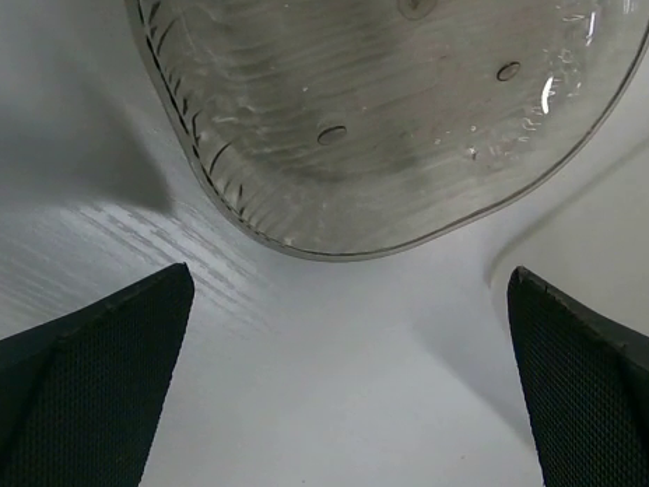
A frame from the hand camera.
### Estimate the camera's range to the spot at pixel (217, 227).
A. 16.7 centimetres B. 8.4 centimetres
A

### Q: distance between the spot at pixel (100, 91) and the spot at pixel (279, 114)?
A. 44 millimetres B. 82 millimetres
A

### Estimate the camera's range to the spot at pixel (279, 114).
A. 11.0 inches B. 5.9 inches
B

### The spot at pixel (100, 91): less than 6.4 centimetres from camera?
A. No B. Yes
A

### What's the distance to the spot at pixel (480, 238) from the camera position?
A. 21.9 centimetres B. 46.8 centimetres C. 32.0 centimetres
A

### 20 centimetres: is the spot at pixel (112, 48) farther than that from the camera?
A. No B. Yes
A

